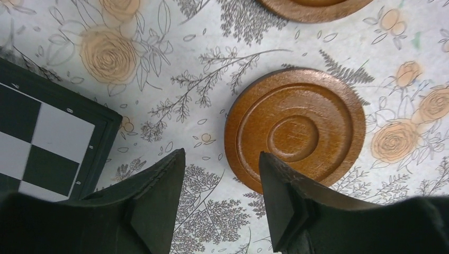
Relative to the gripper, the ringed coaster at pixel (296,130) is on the right.
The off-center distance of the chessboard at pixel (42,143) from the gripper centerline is 13.0 centimeters to the left.
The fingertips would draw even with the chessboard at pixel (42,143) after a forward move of 1.5 centimeters.
